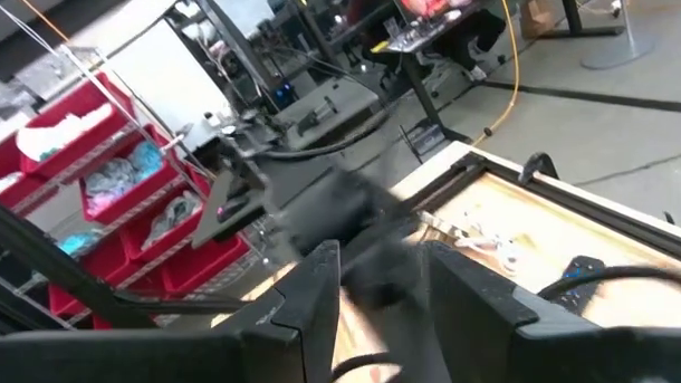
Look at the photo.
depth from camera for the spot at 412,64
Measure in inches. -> 101.8 inches
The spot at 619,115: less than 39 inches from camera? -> No
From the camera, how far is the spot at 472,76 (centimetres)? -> 321.6 centimetres
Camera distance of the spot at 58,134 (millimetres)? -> 2076 millimetres
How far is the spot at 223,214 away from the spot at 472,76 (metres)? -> 2.779 metres
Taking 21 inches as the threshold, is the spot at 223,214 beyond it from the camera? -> Yes
